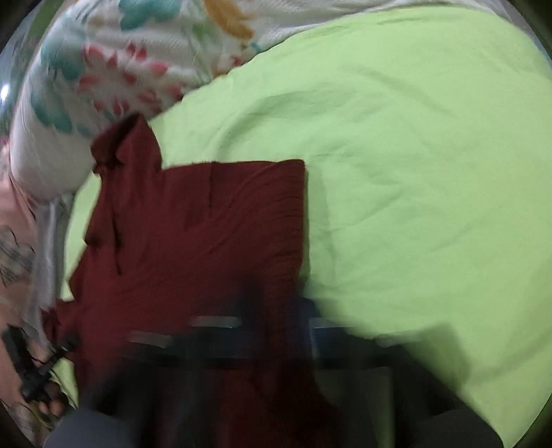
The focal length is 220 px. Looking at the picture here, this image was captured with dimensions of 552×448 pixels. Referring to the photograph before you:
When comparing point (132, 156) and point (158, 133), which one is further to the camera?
point (158, 133)

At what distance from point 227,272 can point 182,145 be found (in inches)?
7.77

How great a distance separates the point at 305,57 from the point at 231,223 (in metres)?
0.217

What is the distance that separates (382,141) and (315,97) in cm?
7.8

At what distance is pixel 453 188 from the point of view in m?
0.094

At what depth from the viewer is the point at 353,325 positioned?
0.315 ft

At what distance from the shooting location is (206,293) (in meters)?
0.135

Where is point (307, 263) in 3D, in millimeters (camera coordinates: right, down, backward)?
(17, 21, -116)

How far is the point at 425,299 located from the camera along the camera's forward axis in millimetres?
83

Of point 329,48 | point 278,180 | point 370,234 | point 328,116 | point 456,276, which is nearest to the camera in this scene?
point 456,276

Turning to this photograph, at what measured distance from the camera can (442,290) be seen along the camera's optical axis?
0.263ft

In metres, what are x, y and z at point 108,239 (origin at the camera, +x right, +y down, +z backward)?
(-0.246, 0.022, -0.249)

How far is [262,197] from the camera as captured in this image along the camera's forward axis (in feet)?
0.445

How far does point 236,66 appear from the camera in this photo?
0.277 meters

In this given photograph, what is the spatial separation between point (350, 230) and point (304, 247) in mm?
29

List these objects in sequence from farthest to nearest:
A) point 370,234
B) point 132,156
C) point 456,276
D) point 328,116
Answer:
point 132,156, point 328,116, point 370,234, point 456,276

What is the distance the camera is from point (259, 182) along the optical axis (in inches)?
5.58

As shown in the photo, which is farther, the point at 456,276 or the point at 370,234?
the point at 370,234

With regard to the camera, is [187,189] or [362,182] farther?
[187,189]

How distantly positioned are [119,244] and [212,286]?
208 mm

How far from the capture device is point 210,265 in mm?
140

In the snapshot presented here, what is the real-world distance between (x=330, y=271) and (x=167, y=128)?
1.038ft

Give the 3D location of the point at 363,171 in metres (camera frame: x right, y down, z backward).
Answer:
(0.056, -0.034, -0.128)
